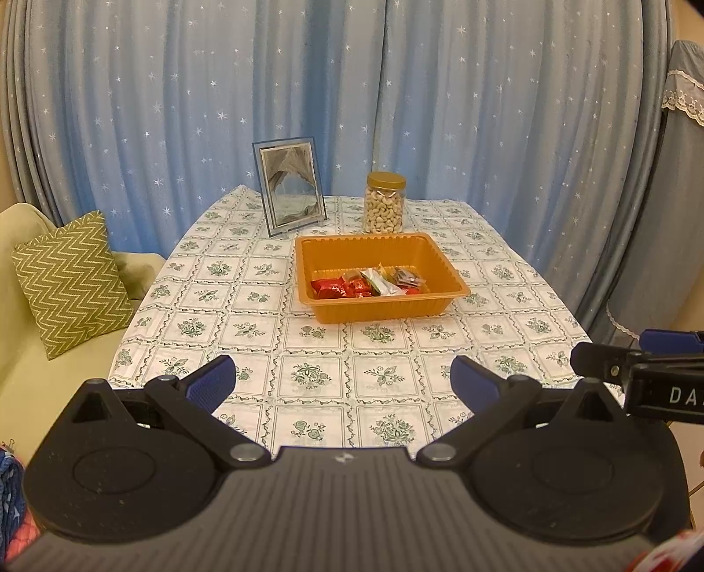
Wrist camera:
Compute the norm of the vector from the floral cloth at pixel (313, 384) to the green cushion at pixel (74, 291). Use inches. About 34.7 in, straight-line.
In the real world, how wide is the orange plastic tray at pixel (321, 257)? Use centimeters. Around 26.9 cm, I'd say.
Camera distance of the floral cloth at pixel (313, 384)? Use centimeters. Around 41.7 cm.
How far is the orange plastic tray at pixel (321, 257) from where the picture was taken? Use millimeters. Its depth is about 635 mm.
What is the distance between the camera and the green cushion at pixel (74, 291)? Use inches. It's 30.5 in away.
